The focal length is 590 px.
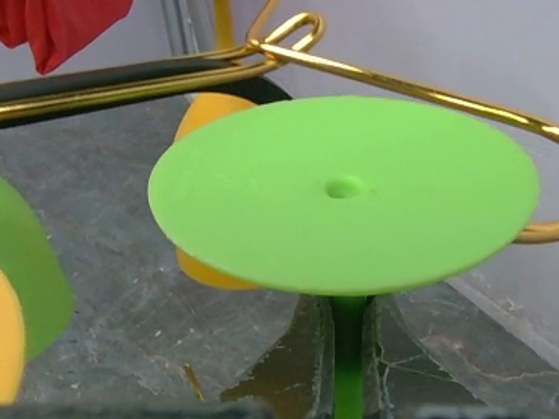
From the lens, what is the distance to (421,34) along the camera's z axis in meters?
0.428

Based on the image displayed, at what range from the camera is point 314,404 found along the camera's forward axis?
72 millimetres

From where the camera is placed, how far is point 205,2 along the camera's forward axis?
66.1 cm

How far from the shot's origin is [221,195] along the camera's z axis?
113 mm

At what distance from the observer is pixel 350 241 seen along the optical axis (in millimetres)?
100

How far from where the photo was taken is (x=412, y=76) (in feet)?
1.482

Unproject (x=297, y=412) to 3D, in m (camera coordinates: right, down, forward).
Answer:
(0.002, 0.024, 0.069)

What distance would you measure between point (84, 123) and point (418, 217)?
0.765m

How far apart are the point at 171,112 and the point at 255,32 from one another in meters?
0.621

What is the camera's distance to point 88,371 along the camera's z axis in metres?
0.458

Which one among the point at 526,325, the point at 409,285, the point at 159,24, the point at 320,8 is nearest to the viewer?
the point at 409,285

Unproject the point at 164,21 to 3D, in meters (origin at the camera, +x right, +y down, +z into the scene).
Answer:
(-0.170, -0.282, 0.929)

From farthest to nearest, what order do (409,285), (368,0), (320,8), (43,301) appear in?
(320,8) → (368,0) → (43,301) → (409,285)

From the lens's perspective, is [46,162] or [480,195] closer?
[480,195]

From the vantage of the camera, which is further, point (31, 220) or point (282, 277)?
point (31, 220)

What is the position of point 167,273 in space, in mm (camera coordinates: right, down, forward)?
(-98, 57, 542)

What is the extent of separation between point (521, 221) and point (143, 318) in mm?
437

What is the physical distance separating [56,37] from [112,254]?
0.640 feet

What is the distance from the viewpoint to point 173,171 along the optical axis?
0.119 meters

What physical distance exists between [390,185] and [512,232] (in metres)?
0.027

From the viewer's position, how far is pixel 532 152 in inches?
14.55

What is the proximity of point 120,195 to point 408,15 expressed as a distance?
1.206 feet

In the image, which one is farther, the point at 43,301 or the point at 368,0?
the point at 368,0
